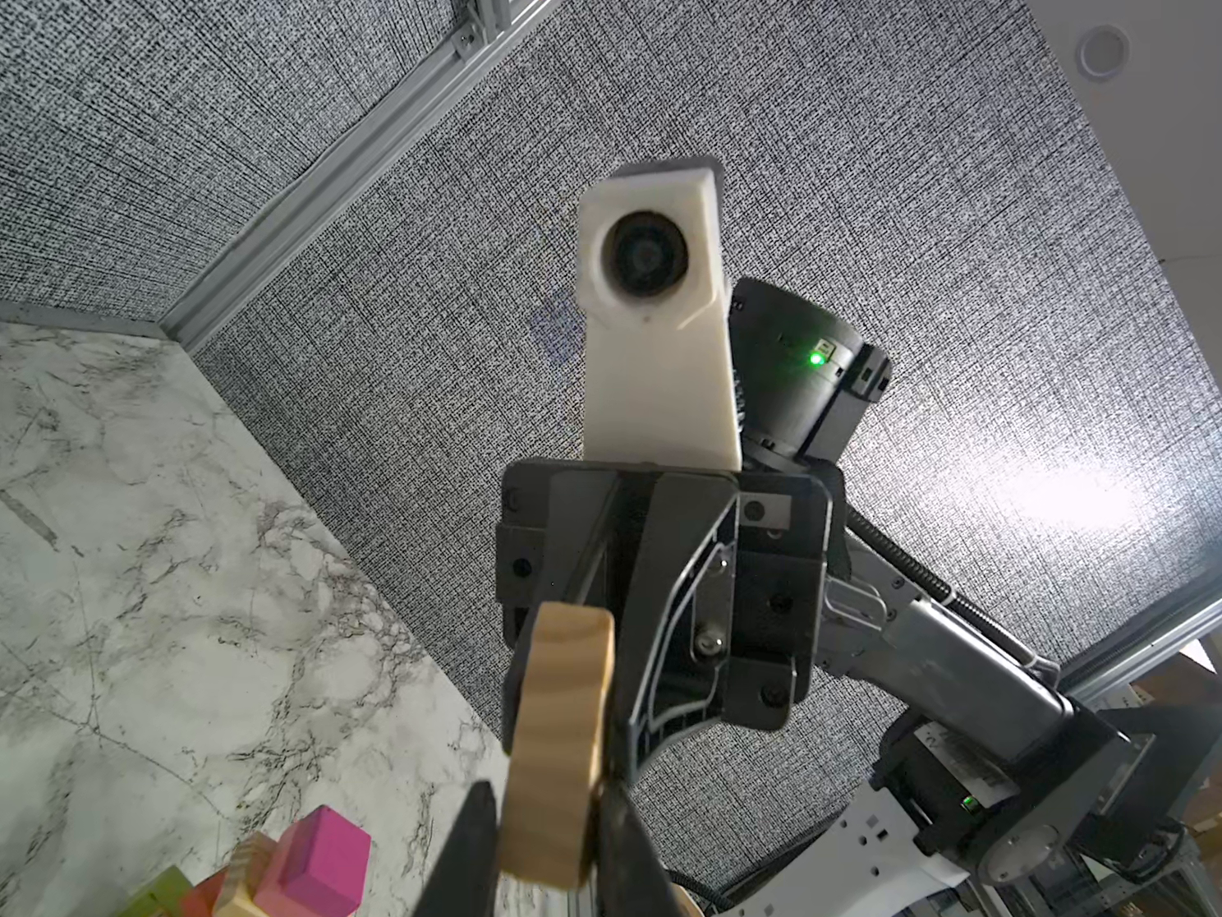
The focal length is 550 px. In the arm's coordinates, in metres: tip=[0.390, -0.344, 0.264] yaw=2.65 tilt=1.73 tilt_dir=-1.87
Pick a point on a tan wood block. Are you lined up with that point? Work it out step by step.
Tan wood block: at (556, 750)
Where the gripper would land, going straight down: (539, 817)
Error right in the picture ≈ -0.009 m (measured in the arm's xy plane; from this camera angle, the point appears right of the landing spot)
Error up in the picture ≈ -0.004 m
Picture right, in the arm's axes = (cos(yaw), sin(yaw)) = (cos(2.65), sin(2.65)) = (-0.882, 0.472)
Picture up, in the arm's axes = (-sin(yaw), cos(yaw)) = (-0.472, -0.882)
Move = error right × picture right + error up × picture up = -0.009 × (-0.882, 0.472) + (-0.004) × (-0.472, -0.882) = (0.010, -0.001) m
Goal = tip + move = (0.390, -0.344) + (0.010, -0.001) = (0.400, -0.345) m
Length of the move = √(0.010² + (-0.001)²) = 0.010 m
Lined up (within 0.02 m)? 0.010 < 0.02, so yes
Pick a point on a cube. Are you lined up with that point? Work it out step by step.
Cube: at (320, 877)
Where the gripper would land, going straight down: (539, 817)
Error right in the picture ≈ 0.033 m (measured in the arm's xy plane; from this camera angle, the point appears left of the landing spot)
Error up in the picture ≈ 0.103 m (measured in the arm's xy plane; from this camera angle, the point appears below the landing spot)
Picture right, in the arm's axes = (cos(yaw), sin(yaw)) = (cos(2.65), sin(2.65)) = (-0.882, 0.472)
Picture up, in the arm's axes = (-sin(yaw), cos(yaw)) = (-0.472, -0.882)
Move = error right × picture right + error up × picture up = 0.033 × (-0.882, 0.472) + 0.103 × (-0.472, -0.882) = (-0.078, -0.075) m
Goal = tip + move = (0.390, -0.344) + (-0.078, -0.075) = (0.312, -0.419) m
Length of the move = √((-0.078)² + (-0.075)²) = 0.108 m
Lined up (within 0.02 m)? 0.108 ≥ 0.02, so no
